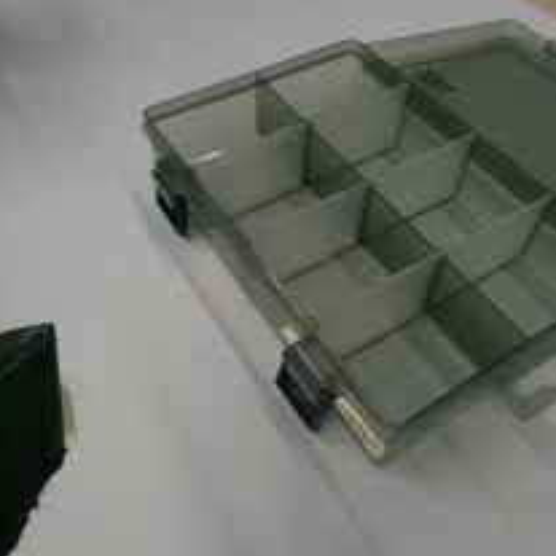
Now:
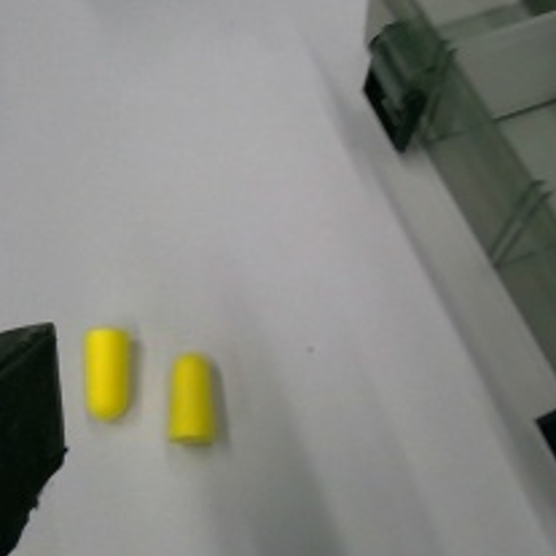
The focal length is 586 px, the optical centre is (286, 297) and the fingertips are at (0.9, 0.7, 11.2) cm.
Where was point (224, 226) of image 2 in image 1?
[68, 301]
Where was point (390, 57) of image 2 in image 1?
[162, 179]
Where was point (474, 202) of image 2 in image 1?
[229, 259]
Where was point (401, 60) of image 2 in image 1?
[168, 180]
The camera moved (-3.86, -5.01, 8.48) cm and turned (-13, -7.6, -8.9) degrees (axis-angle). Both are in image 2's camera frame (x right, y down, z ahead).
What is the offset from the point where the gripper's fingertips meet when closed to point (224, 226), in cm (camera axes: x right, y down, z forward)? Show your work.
Match in image 1: (68, 301)
Lens distortion: small
Without the rotation = (68, 301) rotated by (13, 7.6, 8.9) degrees = (160, 141)
Parallax in y = 141 - 226 = -85 px
Pixels from centre = 141 - 297 = -156 px
Depth = (focal length × move down - pixels from centre × move ahead) / parallax = (586 × (-5.01) - (-156) × 8.48) / (-85) = (-2935.86 - (-1322.88)) / (-85) = -1612.98 / (-85) = 19.0 cm
Right of the camera = (x - centre x) × depth / focal length = (224 - 286) × 19.0 / 586 = -2.0 cm
Down from the camera = (y - centre y) × depth / focal length = (226 - 297) × 19.0 / 586 = -2.3 cm
From the fingertips = (right, down, depth) - fingertips = (-2.0, -2.3, 19.0) - (0.9, 0.7, 11.2) = (-2.9, -3.0, 7.8) cm
Would the fingertips close on that exact spot? no
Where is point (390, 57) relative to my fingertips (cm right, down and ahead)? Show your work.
Match in image 1: (162, 179)
Lens distortion: small
Without the rotation = (162, 179) rotated by (13, 7.6, 8.9) degrees = (267, 22)
Parallax in x = 267 - 390 = -123 px
Pixels from centre = 267 - 286 = -19 px
Depth = (focal length × move right - pixels from centre × move ahead) / parallax = (586 × (-3.86) - (-19) × 8.48) / (-123) = (-2261.96 - (-161.12)) / (-123) = -2100.84 / (-123) = 17.1 cm
Right of the camera = (x - centre x) × depth / focal length = (390 - 286) × 17.1 / 586 = 3.0 cm
Down from the camera = (y - centre y) × depth / focal length = (57 - 297) × 17.1 / 586 = -7.0 cm
From the fingertips = (right, down, depth) - fingertips = (3.0, -7.0, 17.1) - (0.9, 0.7, 11.2) = (2.1, -7.7, 5.9) cm
Would the fingertips close on that exact spot? no
